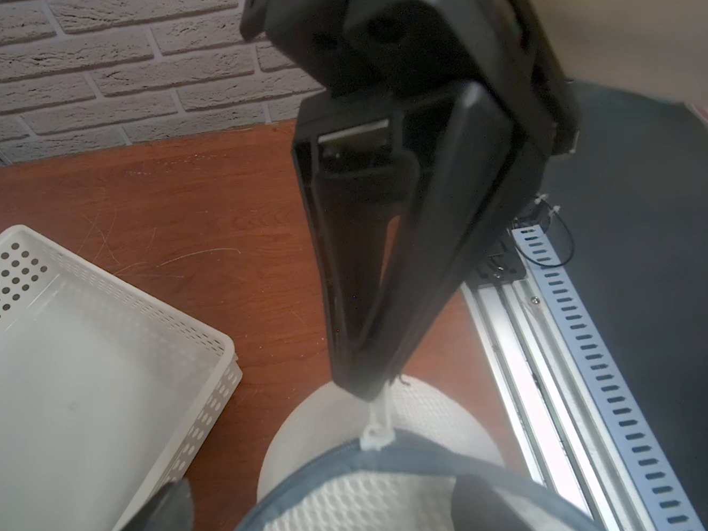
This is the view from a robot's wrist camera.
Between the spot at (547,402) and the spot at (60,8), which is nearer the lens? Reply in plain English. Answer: I'd say the spot at (547,402).
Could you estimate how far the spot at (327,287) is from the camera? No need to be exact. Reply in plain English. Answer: The spot at (327,287) sits about 12 centimeters away.
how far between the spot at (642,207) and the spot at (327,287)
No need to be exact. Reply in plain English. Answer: About 55 centimeters, straight-line.
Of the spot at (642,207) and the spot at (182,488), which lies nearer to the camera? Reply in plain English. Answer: The spot at (182,488), it seems.
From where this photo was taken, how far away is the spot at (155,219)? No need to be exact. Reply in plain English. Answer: The camera is 52 centimeters from the spot at (155,219).
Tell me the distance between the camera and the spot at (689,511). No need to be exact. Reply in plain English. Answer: 33 centimeters.
